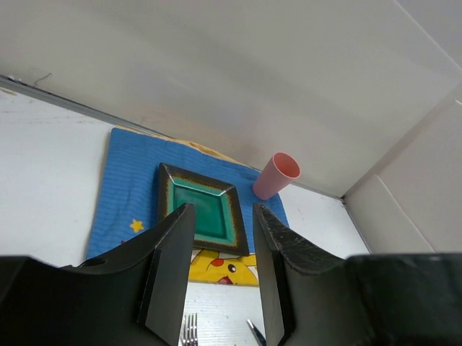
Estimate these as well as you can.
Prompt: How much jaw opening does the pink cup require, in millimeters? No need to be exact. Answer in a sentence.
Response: For the pink cup, the width is 71 millimeters.

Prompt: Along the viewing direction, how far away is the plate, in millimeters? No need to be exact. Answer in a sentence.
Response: Judging by eye, the plate is 613 millimeters from the camera.

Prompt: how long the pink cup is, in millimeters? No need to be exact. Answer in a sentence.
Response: The longest visible dimension of the pink cup is 141 millimeters.

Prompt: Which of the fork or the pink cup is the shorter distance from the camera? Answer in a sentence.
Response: Comparing how far the fork and the pink cup are from the camera, the nearer is the fork.

